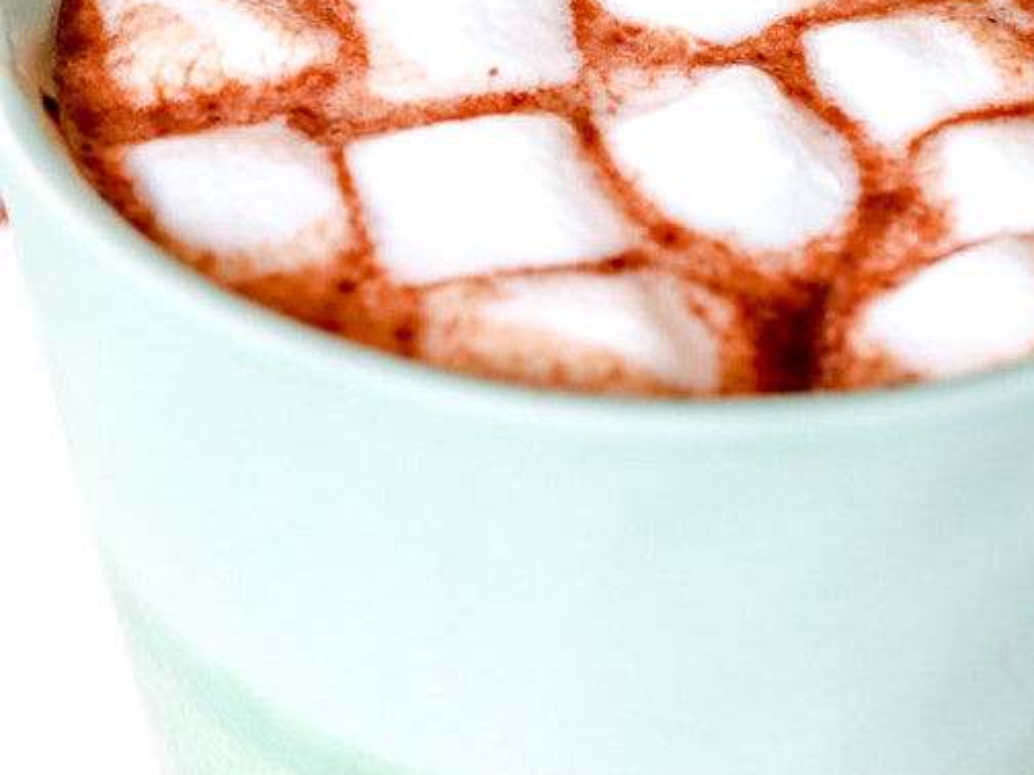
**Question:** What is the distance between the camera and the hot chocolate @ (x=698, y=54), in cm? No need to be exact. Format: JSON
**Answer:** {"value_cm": 30}

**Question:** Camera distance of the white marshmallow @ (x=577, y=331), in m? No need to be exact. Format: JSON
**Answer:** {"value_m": 0.28}

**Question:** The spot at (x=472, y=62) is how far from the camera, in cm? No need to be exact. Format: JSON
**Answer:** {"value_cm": 30}

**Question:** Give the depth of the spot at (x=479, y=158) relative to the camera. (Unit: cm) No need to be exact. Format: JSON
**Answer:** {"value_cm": 29}

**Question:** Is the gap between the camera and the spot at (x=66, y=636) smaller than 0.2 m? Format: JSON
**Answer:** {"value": false}

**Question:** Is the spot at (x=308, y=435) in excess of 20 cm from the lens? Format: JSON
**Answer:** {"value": true}

